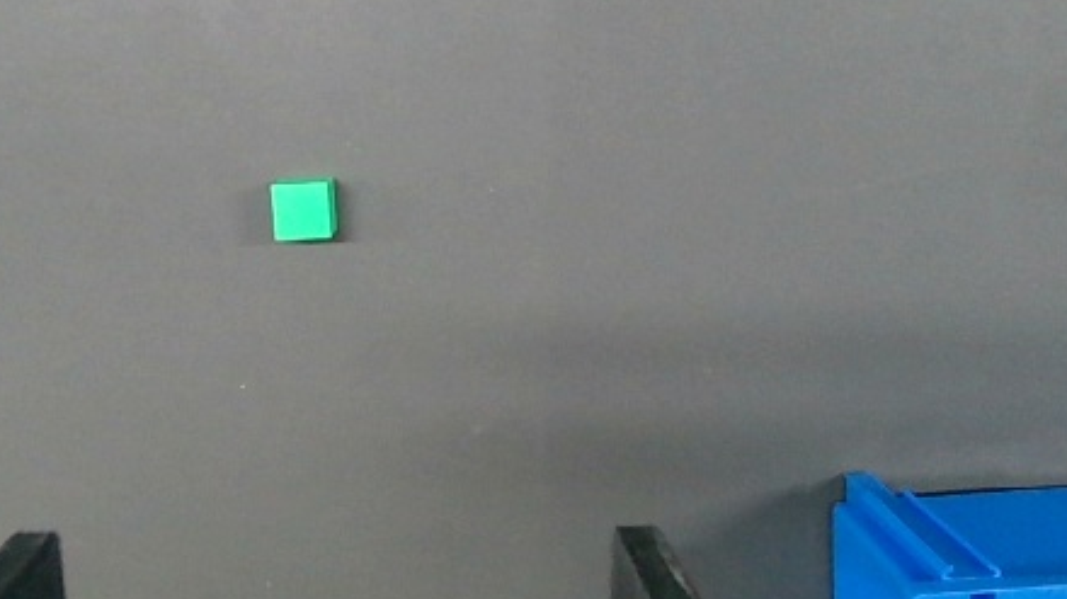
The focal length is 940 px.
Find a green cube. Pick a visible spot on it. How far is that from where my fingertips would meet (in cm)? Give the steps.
Where the fingertips would meet: at (341, 591), depth ≈ 16.4 cm
Green cube: at (301, 214), depth ≈ 57.9 cm
Forward = object depth − fingertip depth = 57.9 − 16.4 = 41.5 cm
Right of the fingertips ≈ -5.0 cm
Down from the fingertips ≈ -7.5 cm
Distance = √(forward² + right² + down²) = √(41.5² + (-5.0)² + (-7.5)²) = 42.5 cm
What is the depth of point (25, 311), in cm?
63.2
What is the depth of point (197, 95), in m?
0.604
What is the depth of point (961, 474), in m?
0.625
